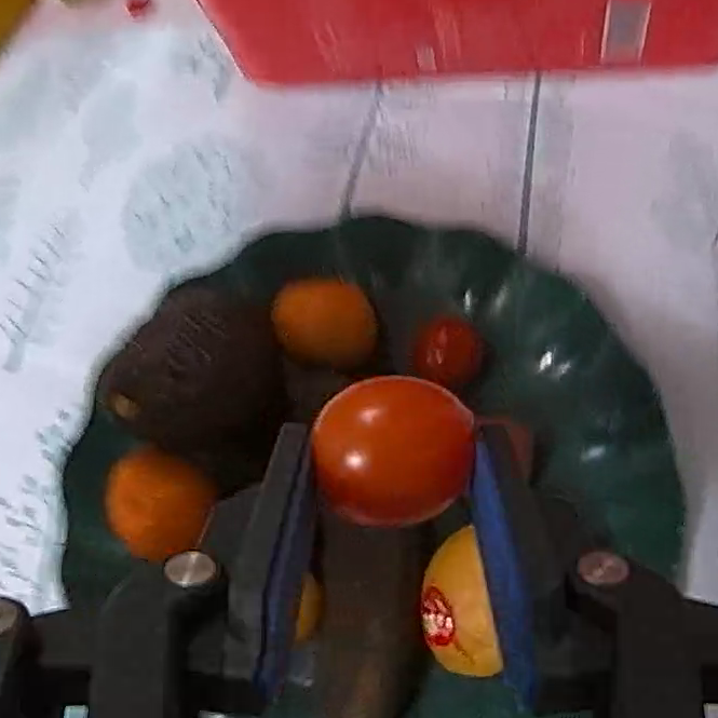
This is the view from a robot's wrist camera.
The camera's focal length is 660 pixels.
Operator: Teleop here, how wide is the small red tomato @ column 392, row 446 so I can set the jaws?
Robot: About 2.9 centimetres.
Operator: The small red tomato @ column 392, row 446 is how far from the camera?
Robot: About 11.1 centimetres.
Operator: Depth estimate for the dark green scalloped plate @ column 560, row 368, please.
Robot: About 24.1 centimetres.
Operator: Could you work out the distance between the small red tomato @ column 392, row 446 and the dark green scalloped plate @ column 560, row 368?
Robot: About 14.5 centimetres.
